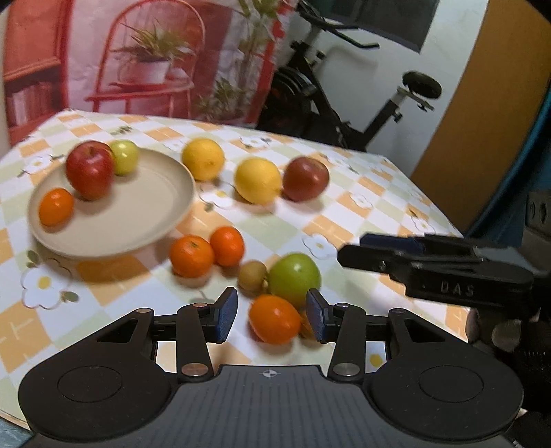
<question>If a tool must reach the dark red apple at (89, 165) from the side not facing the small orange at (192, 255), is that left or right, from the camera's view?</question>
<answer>left</answer>
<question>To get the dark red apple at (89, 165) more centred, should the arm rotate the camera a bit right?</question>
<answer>no</answer>
